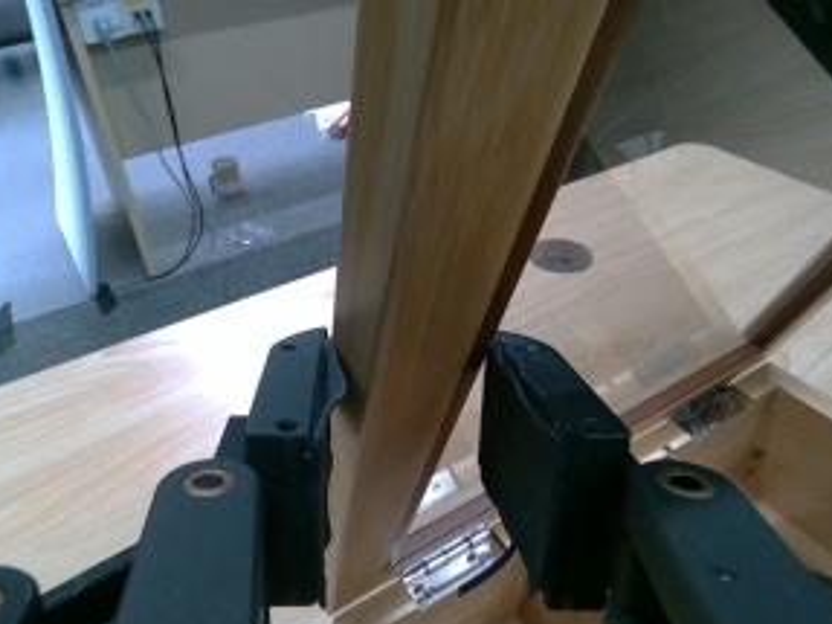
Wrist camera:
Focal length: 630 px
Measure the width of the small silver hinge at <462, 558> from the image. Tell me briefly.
Close to 0.6 in.

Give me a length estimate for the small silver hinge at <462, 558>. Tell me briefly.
I'd put the small silver hinge at <462, 558> at 1.5 in.

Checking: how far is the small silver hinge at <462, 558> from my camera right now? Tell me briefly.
That's 8.9 in.

